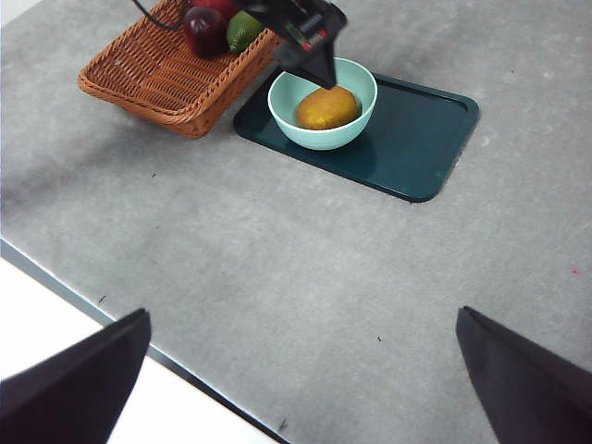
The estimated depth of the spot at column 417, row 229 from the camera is 16.5 inches.
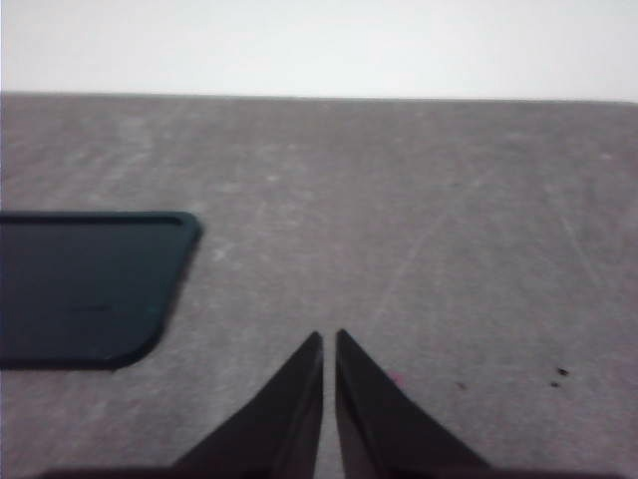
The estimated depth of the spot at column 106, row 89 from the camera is 27.1 inches.
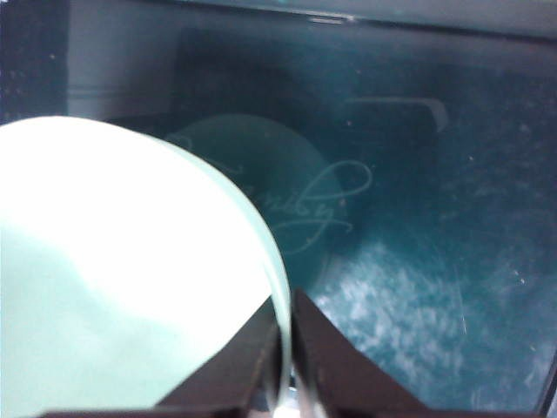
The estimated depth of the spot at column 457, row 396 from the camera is 5.9 inches.
